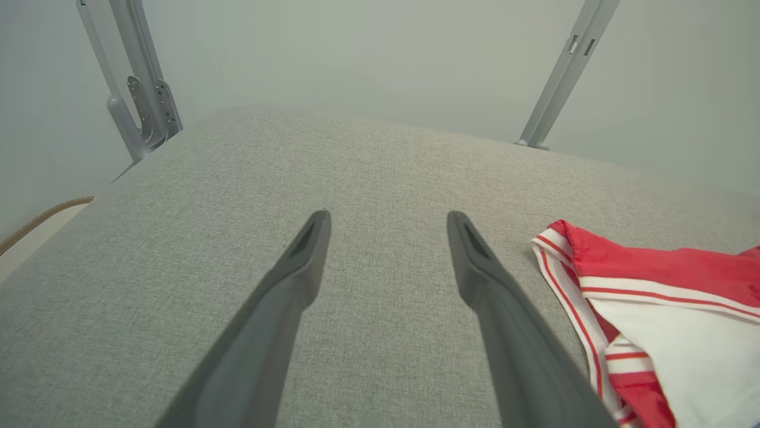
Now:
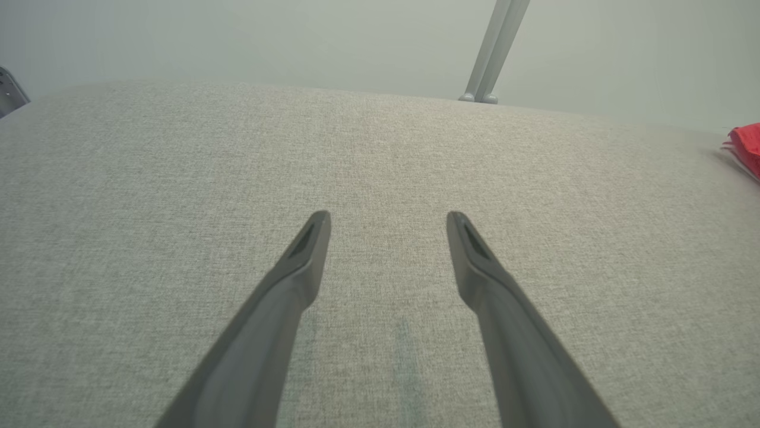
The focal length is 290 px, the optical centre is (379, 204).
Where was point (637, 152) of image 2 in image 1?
[664, 198]
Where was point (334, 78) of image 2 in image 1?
[409, 116]
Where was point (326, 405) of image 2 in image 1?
[428, 300]
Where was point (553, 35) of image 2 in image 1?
[604, 97]
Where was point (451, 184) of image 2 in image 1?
[507, 199]
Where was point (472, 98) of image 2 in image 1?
[526, 144]
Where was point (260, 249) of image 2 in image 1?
[386, 217]
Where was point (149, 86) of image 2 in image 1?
[297, 111]
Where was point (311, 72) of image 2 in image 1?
[391, 111]
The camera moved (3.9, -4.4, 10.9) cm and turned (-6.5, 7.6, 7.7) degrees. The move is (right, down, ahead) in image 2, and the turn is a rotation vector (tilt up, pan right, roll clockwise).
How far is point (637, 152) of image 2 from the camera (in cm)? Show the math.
In image 1: (664, 198)
Lens distortion: too large to triangulate
Depth by eye ≈ 32.1 cm
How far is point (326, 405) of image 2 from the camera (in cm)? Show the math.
In image 1: (428, 300)
Lens distortion: small
Corrected for the turn = (428, 300) rotated by (6.5, -7.6, -7.7) degrees = (398, 259)
Disparity in y = 259 − 405 = -146 px
Pixels from centre = 259 − 204 = 55 px
Depth = (focal length × move down − pixels from centre × move ahead) ÷ disparity = (290 × (-4.4) − 55 × 10.9) ÷ (-146) = (-1276 − 599.5) ÷ (-146) = -1875.5 ÷ (-146) = 12.8 cm
